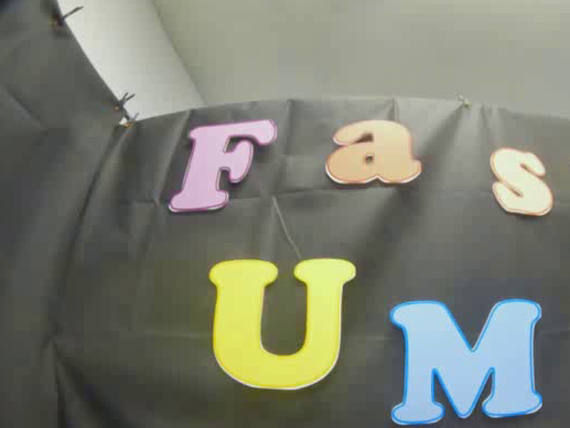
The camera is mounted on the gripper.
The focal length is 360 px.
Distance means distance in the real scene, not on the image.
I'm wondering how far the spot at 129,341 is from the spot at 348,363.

55.9 cm

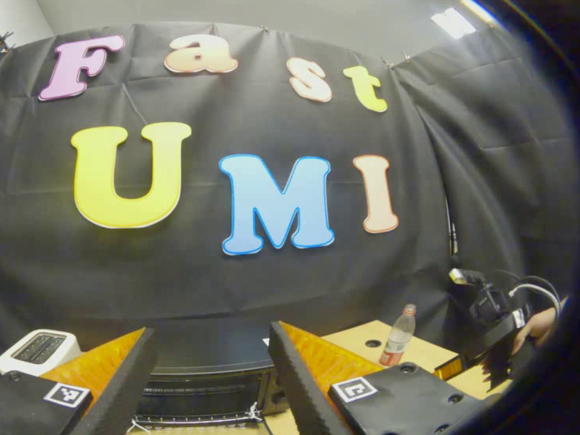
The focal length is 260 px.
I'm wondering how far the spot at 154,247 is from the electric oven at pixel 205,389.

41.9 cm

